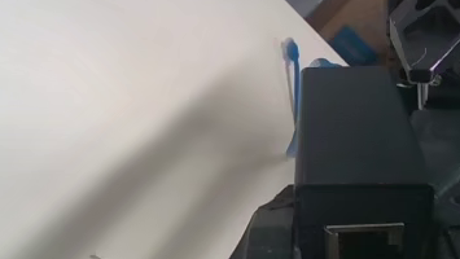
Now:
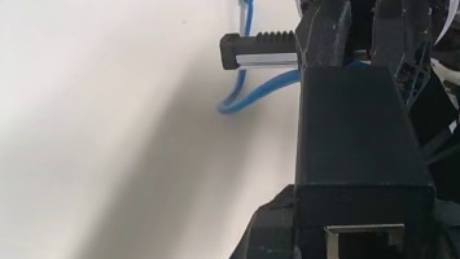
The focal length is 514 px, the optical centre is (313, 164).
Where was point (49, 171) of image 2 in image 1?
[103, 166]
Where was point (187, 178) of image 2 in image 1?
[222, 206]
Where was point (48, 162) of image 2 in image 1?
[103, 158]
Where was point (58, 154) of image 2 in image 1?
[113, 153]
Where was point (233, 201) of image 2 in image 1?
hidden
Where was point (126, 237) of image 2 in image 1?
[158, 246]
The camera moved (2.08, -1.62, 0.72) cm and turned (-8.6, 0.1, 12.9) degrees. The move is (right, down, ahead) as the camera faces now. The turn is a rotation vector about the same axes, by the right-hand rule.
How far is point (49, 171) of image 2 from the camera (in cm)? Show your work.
Match in image 1: (103, 166)
Lens distortion: small
Corrected for the turn = (103, 166) rotated by (8.6, -0.1, -12.9) degrees = (98, 136)
Disparity in x = 98 - 49 = 49 px
Pixels from centre = 98 - 313 = -215 px
Depth = (focal length * move right - pixels from centre * move ahead) / disparity = (514 * 2.08 - (-215) * 0.72) / 49 = (1069.12 - (-154.8)) / 49 = 1223.92 / 49 = 25.0 cm
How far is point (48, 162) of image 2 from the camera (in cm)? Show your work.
Match in image 1: (103, 158)
Lens distortion: small
Corrected for the turn = (103, 158) rotated by (8.6, -0.1, -12.9) degrees = (96, 129)
Disparity in x = 96 - 48 = 48 px
Pixels from centre = 96 - 313 = -217 px
Depth = (focal length * move right - pixels from centre * move ahead) / disparity = (514 * 2.08 - (-217) * 0.72) / 48 = (1069.12 - (-156.24)) / 48 = 1225.36 / 48 = 25.5 cm
